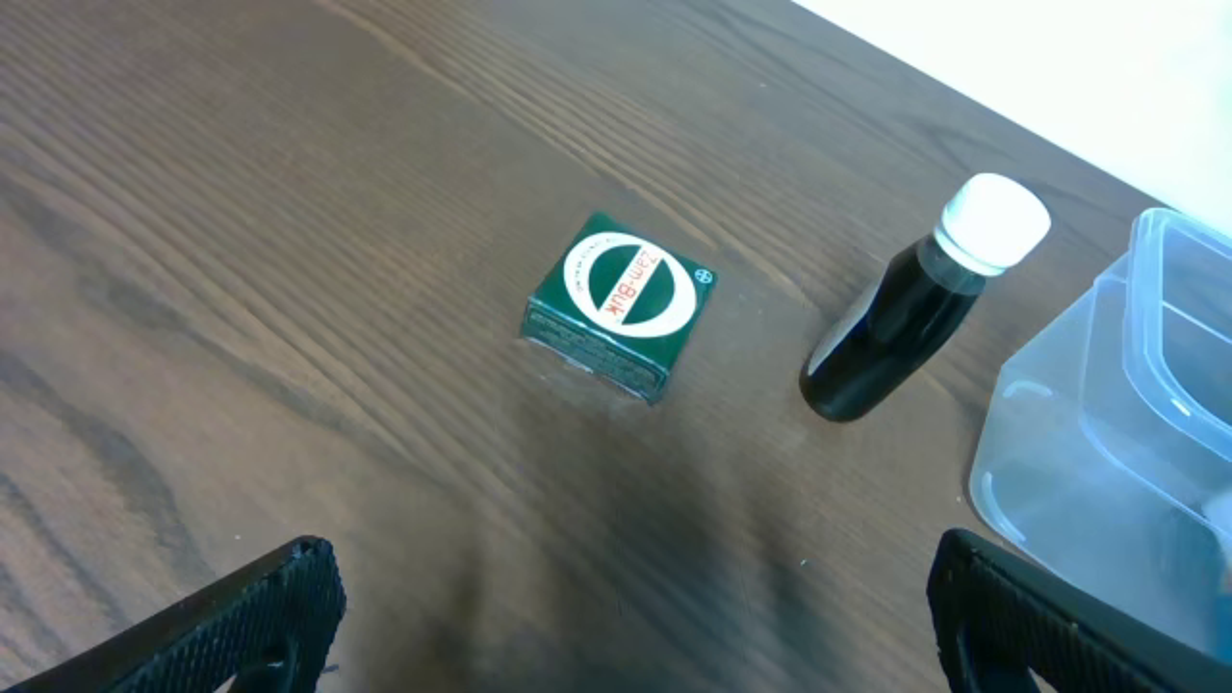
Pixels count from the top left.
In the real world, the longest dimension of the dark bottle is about 11.6 cm.
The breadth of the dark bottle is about 3.3 cm.
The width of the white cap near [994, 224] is 2.9 cm.
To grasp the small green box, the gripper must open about 6.0 cm.
